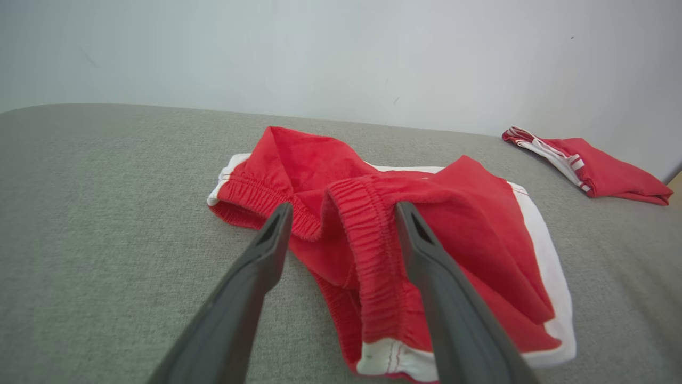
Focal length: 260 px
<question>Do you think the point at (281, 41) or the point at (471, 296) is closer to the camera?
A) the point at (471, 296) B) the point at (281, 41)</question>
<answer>A</answer>
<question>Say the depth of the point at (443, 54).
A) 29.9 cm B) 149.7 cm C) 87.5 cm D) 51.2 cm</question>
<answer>D</answer>
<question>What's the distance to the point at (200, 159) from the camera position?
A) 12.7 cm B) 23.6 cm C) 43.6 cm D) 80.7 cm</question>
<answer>B</answer>
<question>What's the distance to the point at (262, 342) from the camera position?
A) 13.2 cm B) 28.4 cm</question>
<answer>A</answer>
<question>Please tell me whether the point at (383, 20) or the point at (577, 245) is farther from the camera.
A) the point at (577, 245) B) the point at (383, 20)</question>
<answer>B</answer>
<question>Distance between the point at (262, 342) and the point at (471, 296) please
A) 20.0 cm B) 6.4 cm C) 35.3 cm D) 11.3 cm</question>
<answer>D</answer>
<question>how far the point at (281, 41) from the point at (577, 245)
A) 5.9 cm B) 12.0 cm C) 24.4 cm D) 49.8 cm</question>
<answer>D</answer>
